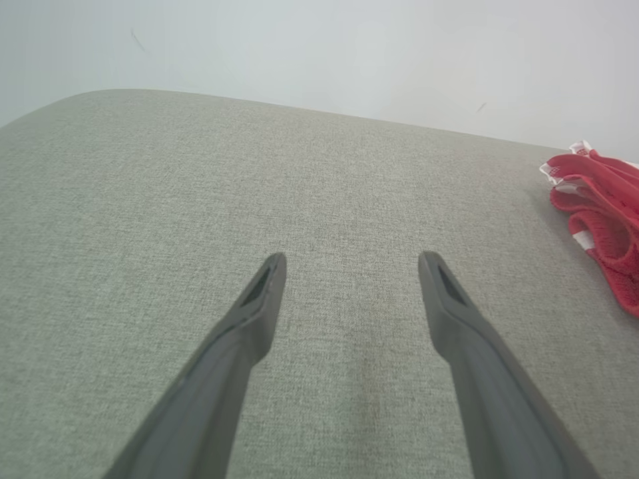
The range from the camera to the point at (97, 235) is 206 millimetres.
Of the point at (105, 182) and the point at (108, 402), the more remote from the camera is the point at (105, 182).
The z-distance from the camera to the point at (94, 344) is 158 millimetres.
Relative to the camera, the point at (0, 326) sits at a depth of 161 millimetres.
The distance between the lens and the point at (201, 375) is 69 millimetres.
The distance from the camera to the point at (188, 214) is 224 millimetres.
